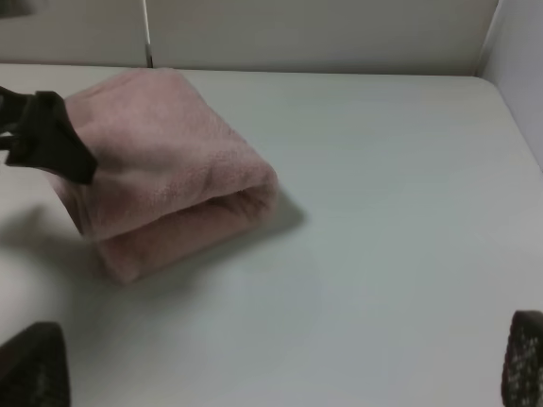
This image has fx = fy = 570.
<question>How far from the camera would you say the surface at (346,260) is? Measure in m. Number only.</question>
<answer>0.488</answer>
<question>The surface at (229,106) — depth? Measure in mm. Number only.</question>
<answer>642</answer>
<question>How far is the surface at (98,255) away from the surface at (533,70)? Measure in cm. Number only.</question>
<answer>48.3</answer>
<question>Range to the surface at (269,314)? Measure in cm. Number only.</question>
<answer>44.3</answer>
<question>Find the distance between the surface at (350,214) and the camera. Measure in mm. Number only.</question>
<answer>528</answer>
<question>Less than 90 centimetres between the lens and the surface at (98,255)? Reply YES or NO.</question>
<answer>YES</answer>
